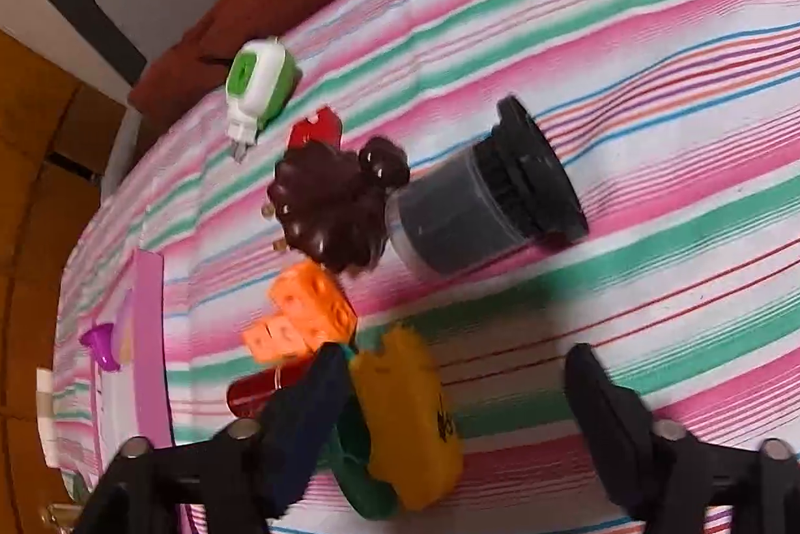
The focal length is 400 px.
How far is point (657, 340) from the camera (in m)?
0.129
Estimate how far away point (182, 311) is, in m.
0.270
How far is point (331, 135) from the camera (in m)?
0.229
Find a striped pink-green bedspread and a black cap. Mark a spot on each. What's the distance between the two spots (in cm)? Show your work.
Striped pink-green bedspread: at (757, 102), depth ≈ 13.5 cm
Black cap: at (522, 172), depth ≈ 12.9 cm
Offset in the image plane ≈ 12.3 cm
Depth offset = 13.5 − 12.9 = 0.6 cm
Distance = √(offset in the image plane² + depth offset²) = √(12.3² + 0.6²) = 12.3 cm
